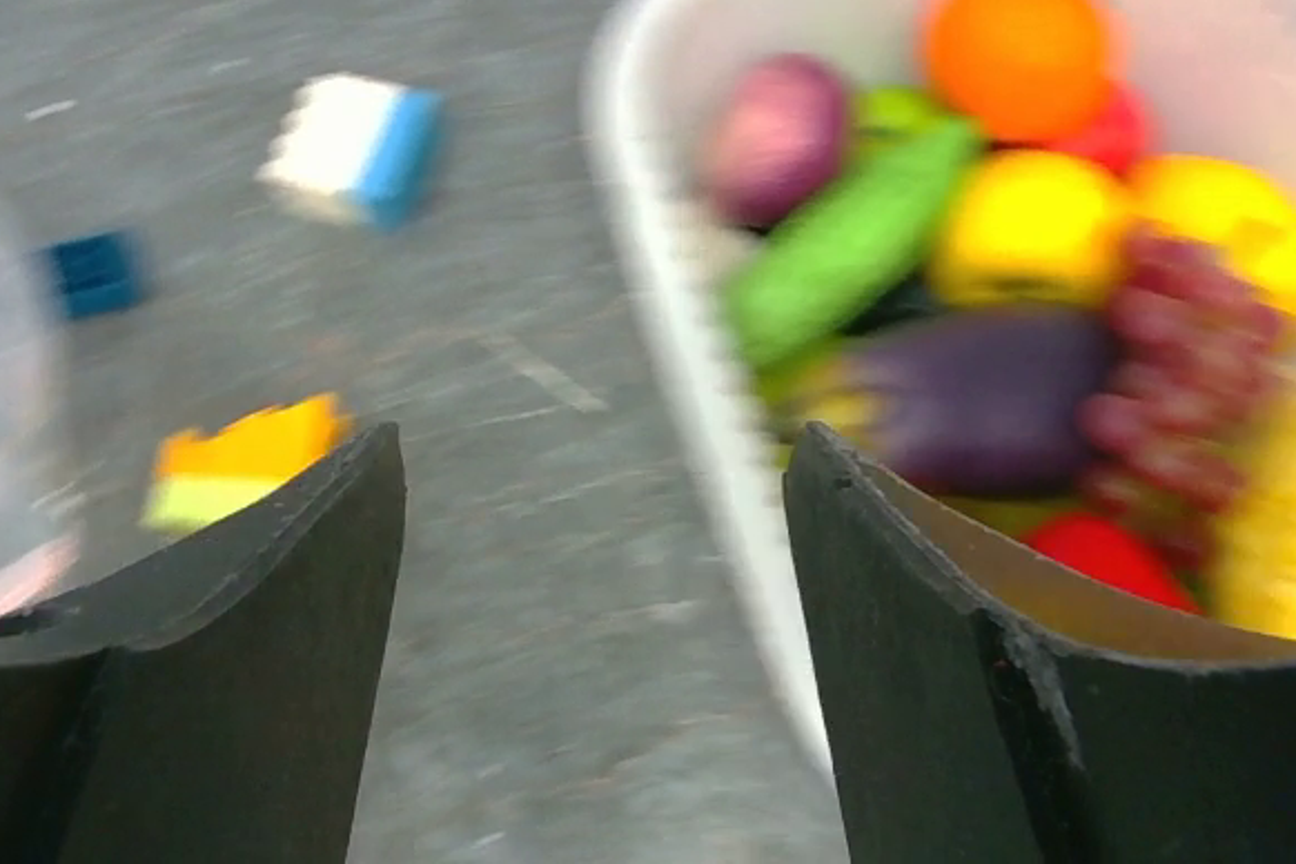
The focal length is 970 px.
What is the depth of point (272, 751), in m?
0.09
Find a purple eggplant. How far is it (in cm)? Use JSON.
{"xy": [954, 395], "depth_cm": 31.2}
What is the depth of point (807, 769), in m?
0.38
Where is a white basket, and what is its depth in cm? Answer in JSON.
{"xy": [1288, 74], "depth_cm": 37.0}
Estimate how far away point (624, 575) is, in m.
0.41
